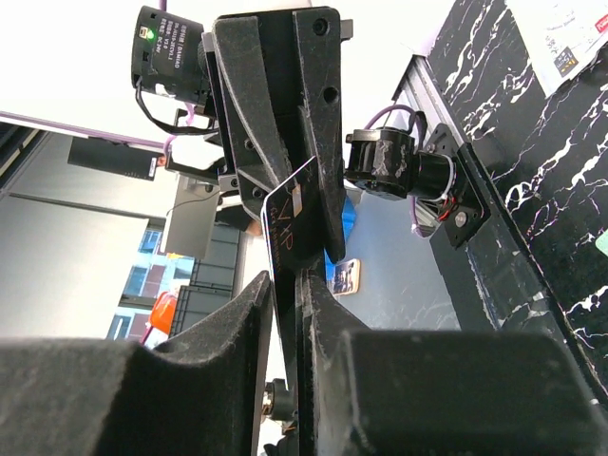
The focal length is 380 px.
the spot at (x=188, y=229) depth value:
102.2 centimetres
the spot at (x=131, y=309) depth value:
269.6 centimetres
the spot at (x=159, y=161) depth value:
98.3 centimetres
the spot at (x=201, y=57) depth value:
24.7 centimetres
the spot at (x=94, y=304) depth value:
262.5 centimetres
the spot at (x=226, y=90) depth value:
18.7 centimetres
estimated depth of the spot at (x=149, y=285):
283.1 centimetres
